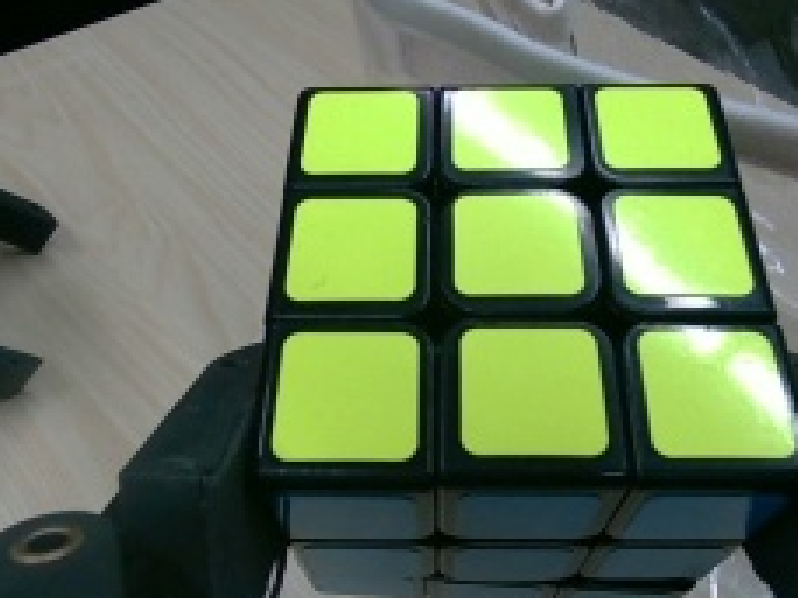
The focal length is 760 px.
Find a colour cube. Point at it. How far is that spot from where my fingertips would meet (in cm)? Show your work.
Where the fingertips would meet: at (503, 386), depth: about 11.2 cm
Colour cube: at (533, 445), depth: about 7.6 cm
Forward = object depth - fingertip depth = 7.6 - 11.2 = -3.6 cm
Right of the fingertips: about 0.0 cm
Down from the fingertips: about 0.4 cm
Total distance = sqrt(forward^2 + right^2 + down^2) = sqrt((-3.6)^2 + 0.0^2 + 0.4^2) = 3.6 cm
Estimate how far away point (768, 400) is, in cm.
7.8
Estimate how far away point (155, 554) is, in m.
0.07
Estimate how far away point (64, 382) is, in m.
0.32
